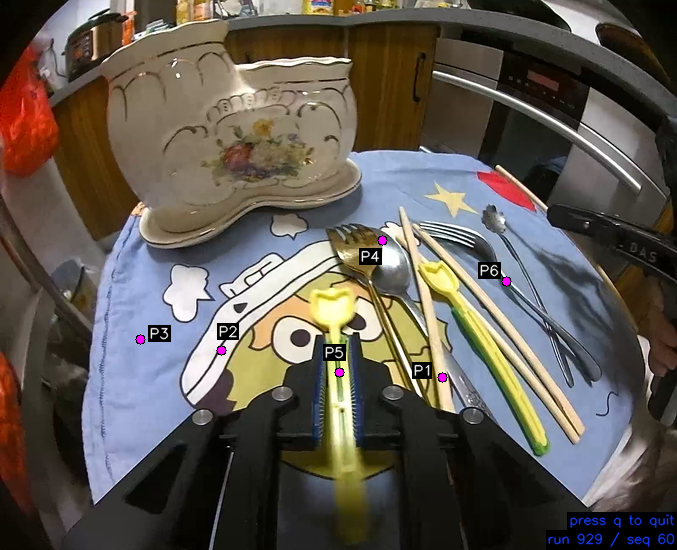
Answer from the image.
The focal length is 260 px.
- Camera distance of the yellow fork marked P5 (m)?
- 0.112 meters
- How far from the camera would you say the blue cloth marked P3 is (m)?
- 0.120 meters
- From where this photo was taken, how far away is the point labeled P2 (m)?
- 0.123 meters
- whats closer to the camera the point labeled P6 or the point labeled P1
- the point labeled P1
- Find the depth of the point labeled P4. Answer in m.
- 0.163 meters
